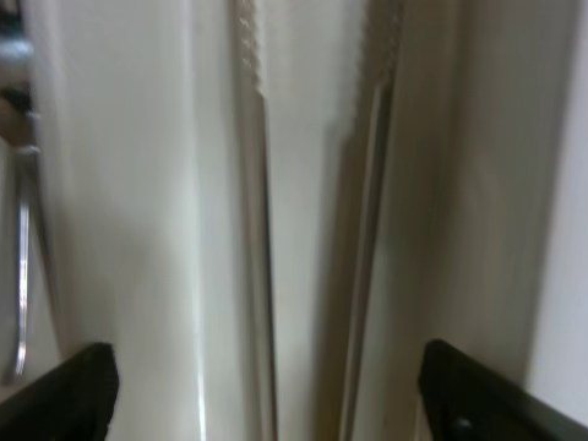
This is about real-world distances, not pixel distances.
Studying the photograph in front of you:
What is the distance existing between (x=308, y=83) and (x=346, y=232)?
4.4 centimetres

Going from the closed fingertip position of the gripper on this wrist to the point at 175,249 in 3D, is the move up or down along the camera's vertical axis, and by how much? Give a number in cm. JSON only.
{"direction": "up", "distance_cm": 2.5}

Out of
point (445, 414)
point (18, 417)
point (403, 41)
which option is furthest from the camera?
point (403, 41)

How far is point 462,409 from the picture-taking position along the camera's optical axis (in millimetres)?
78

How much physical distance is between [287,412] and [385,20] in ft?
0.409

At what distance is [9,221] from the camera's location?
0.139m

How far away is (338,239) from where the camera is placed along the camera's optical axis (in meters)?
0.121

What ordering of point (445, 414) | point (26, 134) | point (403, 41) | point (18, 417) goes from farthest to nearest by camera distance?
1. point (26, 134)
2. point (403, 41)
3. point (445, 414)
4. point (18, 417)

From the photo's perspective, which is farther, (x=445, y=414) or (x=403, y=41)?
(x=403, y=41)

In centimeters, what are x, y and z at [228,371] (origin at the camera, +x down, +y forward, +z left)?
(5.2, 13.6, 2.3)

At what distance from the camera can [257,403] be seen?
0.450 feet

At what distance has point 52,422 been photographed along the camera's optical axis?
0.066 metres

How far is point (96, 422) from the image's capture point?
0.270 feet

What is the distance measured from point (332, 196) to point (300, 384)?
6.4cm

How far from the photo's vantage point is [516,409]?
63mm

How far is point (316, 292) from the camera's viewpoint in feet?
0.410

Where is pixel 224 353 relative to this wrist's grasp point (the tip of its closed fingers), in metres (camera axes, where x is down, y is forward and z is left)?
(0.012, 0.040, 0.017)

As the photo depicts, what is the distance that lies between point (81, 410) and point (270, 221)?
0.069 meters

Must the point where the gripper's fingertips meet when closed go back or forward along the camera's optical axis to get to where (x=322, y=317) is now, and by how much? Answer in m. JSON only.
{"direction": "forward", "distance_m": 0.031}

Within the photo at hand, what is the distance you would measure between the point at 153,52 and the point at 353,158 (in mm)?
66

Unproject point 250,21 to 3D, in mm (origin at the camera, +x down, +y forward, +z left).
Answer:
(-57, 112, 12)

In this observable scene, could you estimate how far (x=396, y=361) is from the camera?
0.123m

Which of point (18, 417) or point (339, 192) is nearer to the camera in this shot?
point (18, 417)

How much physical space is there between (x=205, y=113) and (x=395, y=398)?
0.348 ft

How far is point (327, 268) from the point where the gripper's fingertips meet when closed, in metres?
0.038

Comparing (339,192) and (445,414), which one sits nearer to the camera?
(445,414)

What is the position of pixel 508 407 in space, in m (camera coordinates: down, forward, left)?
(0.030, 0.064, -0.034)
